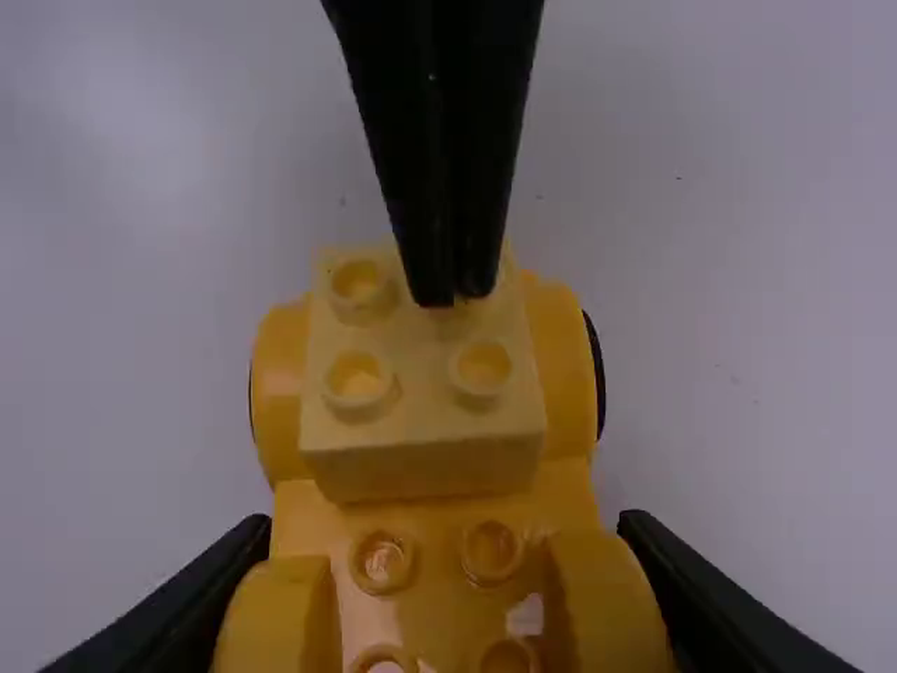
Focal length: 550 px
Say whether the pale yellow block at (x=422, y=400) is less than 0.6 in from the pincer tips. no
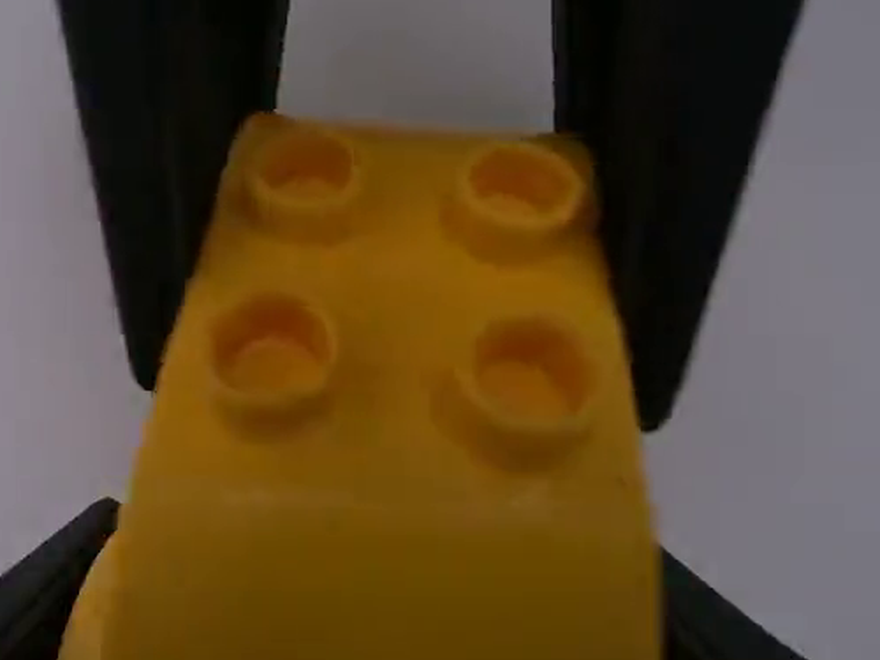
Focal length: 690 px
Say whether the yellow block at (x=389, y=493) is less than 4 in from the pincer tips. yes
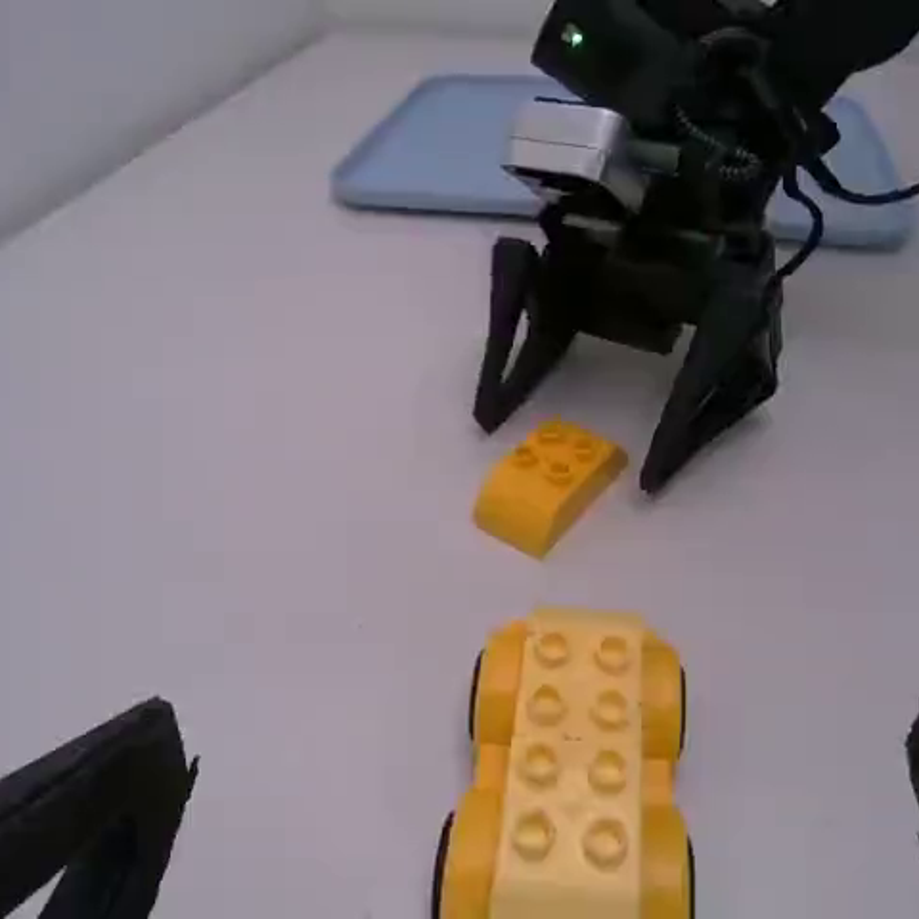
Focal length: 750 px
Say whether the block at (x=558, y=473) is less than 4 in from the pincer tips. no
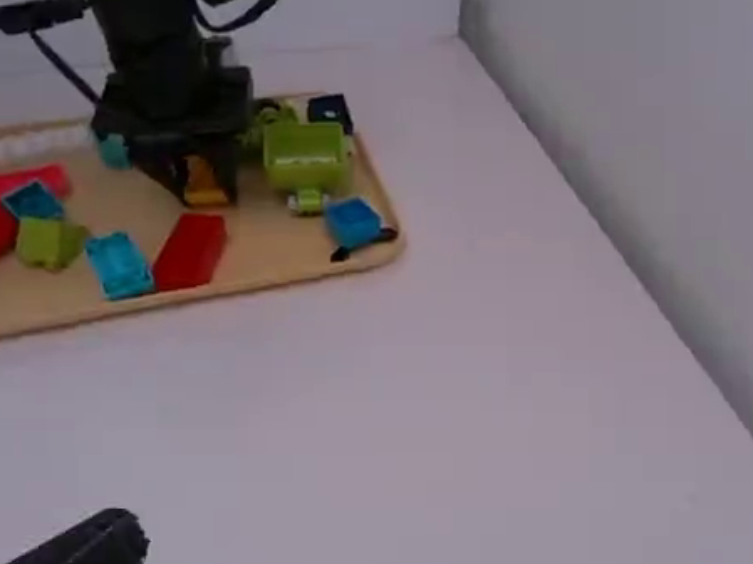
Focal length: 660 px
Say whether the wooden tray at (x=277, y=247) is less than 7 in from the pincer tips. no
